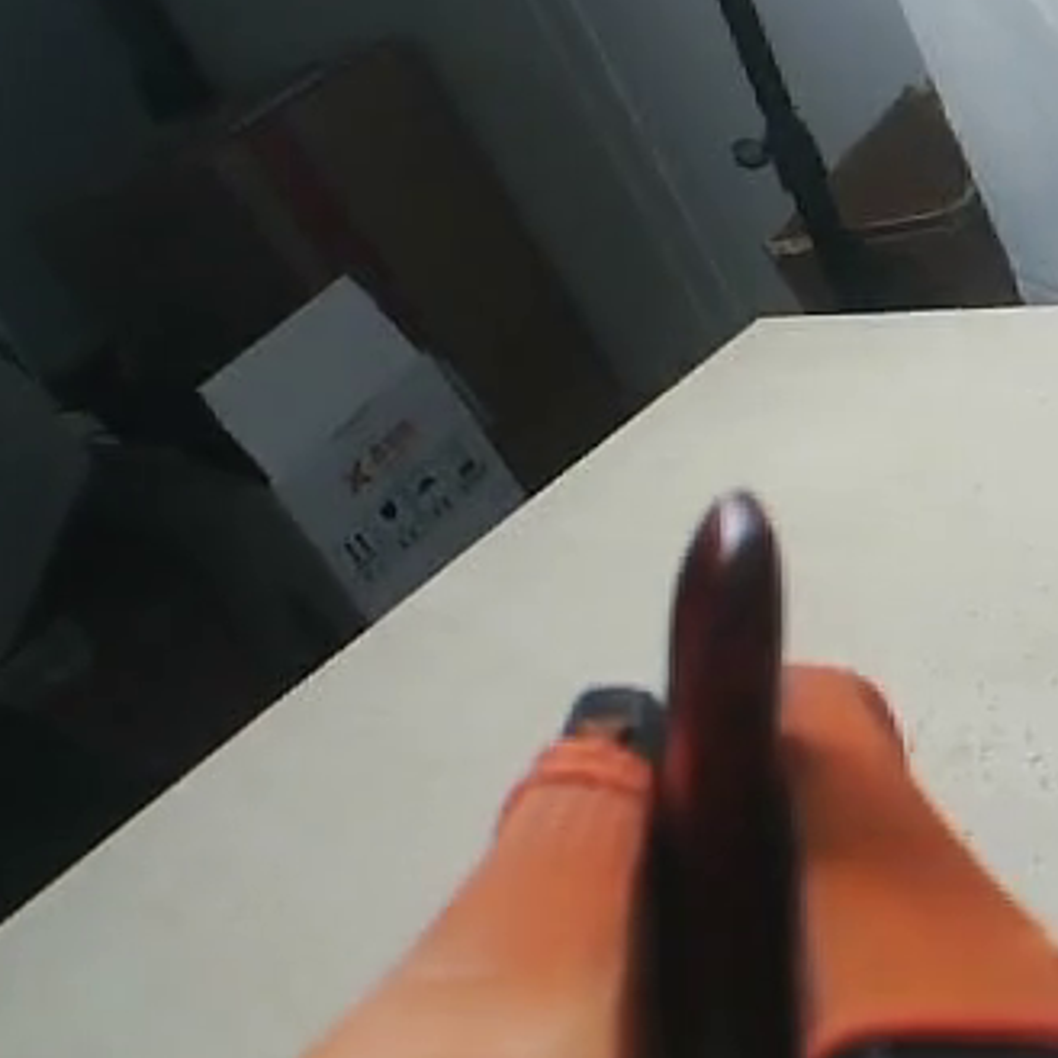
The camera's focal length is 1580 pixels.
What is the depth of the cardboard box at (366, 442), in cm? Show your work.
Physical size ≈ 20.3 cm
Opposite edges: (283, 504), (449, 381)
Apparent size = √((449 - 283)² + (504 - 381)²) = 207 px
Depth = focal length × physical size / apparent size = 1580 × 20.3 / 207 = 154.9 cm
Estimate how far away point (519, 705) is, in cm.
61.4
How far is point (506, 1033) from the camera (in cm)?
7.2
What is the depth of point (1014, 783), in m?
0.441
